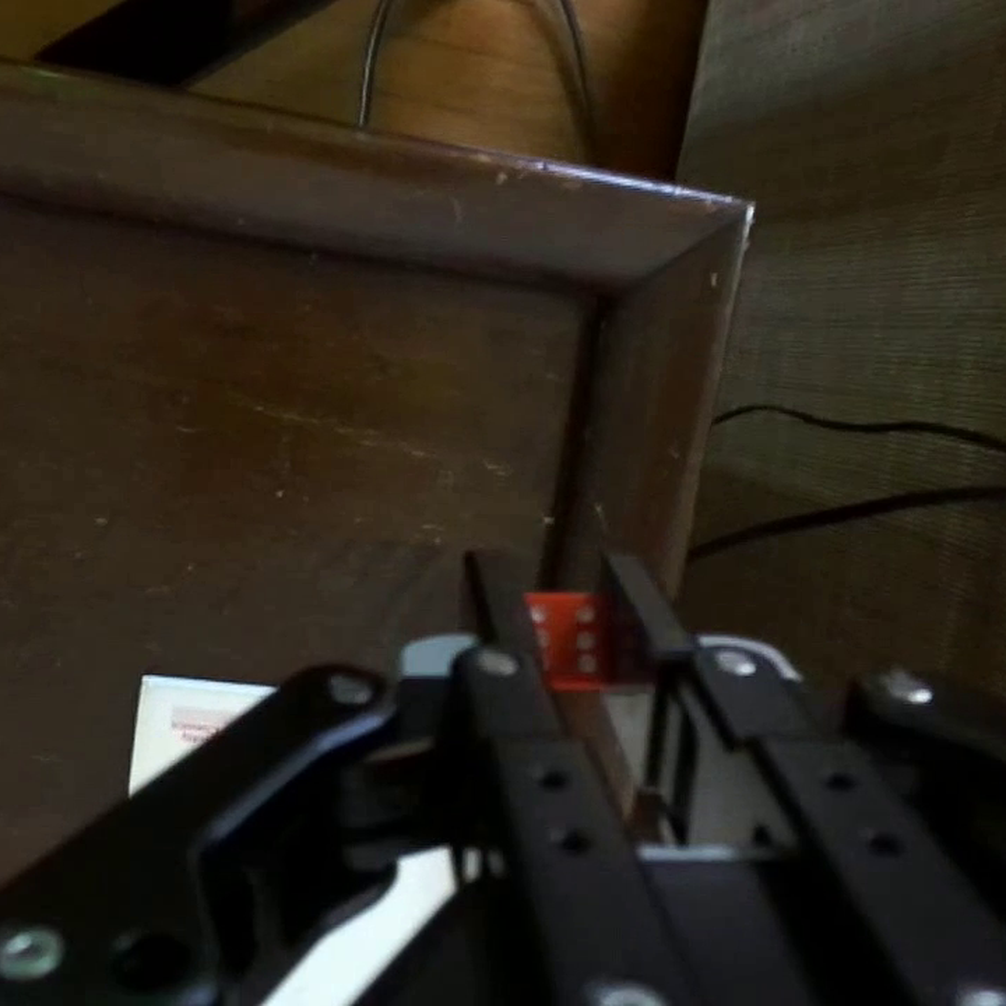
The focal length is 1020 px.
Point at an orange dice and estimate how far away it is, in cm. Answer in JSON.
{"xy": [572, 640], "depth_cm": 16.0}
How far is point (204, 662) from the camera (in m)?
0.322
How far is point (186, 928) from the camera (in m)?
0.086
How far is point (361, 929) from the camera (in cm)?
33.6
